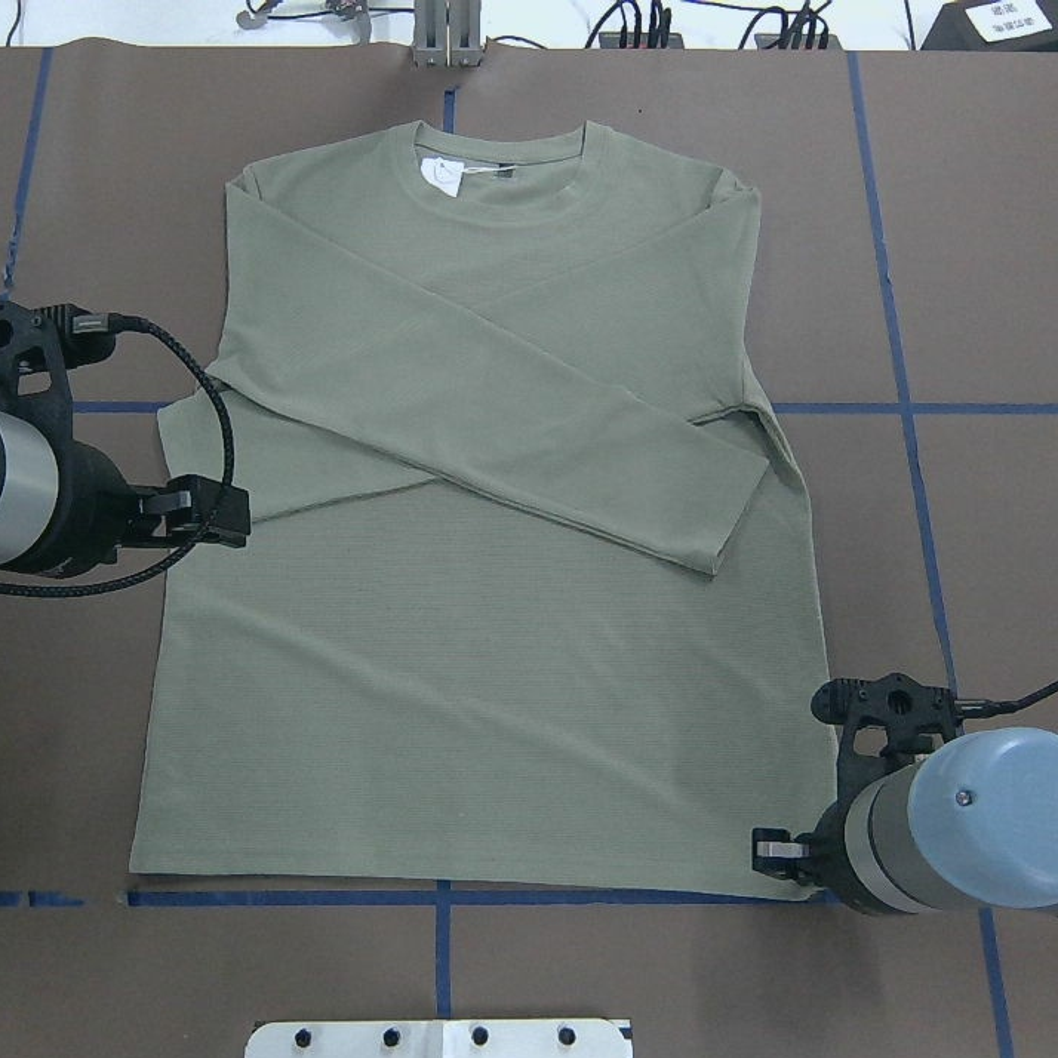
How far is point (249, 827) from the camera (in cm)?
77.0
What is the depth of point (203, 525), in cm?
57.2
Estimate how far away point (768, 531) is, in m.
0.858
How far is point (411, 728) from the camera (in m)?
0.797
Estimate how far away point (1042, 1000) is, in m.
0.739
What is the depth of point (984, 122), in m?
1.020
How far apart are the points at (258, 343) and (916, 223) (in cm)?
62.0
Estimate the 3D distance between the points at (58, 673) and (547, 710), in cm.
38.5
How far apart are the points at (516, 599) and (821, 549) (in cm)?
25.6
